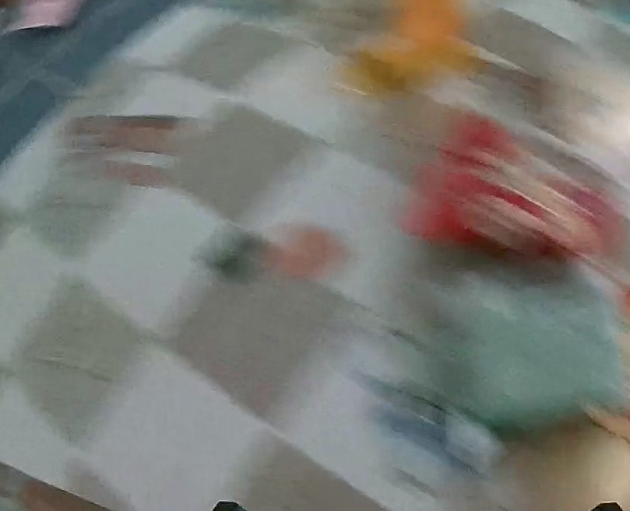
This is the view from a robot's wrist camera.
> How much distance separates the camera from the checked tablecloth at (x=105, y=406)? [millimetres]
192 millimetres
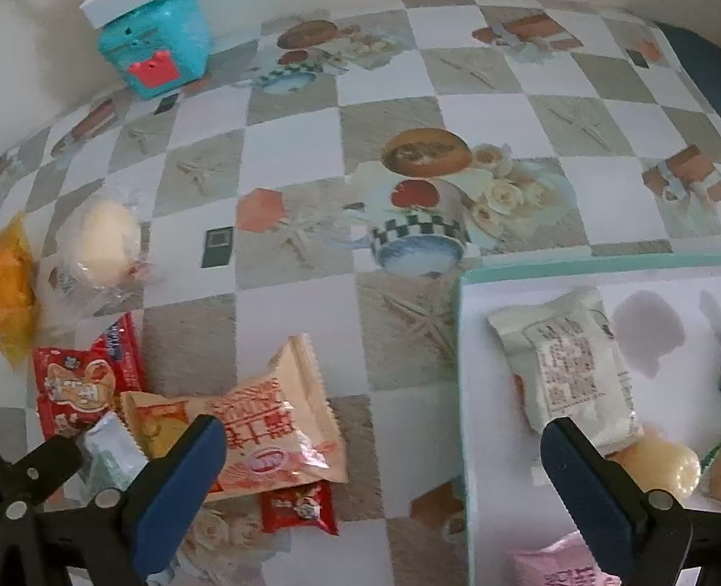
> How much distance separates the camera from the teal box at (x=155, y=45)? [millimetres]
224 millimetres
